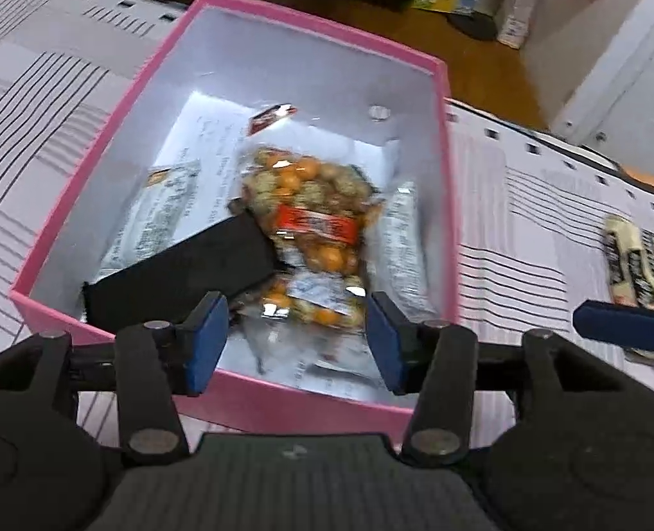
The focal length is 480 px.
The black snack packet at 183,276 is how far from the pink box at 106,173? ~7.7 cm
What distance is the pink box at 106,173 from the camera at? ~25.6 cm
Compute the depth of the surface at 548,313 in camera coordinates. ~39.7 cm
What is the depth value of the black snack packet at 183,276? ~26.1 cm
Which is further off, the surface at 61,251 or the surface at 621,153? the surface at 621,153
